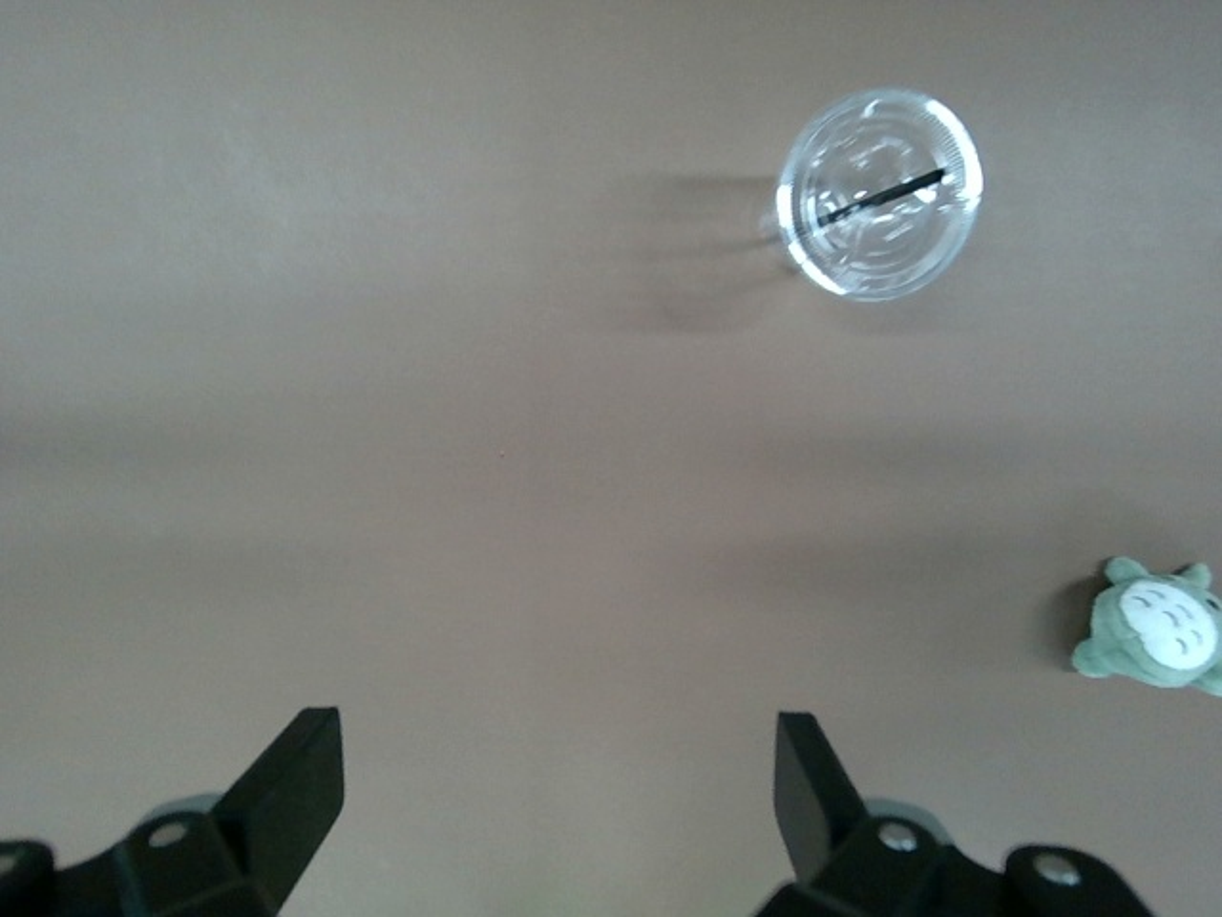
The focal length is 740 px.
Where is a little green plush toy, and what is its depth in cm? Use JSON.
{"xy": [1156, 625], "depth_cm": 49.6}
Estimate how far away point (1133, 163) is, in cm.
48.6
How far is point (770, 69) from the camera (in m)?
0.473
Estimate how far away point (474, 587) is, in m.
0.554
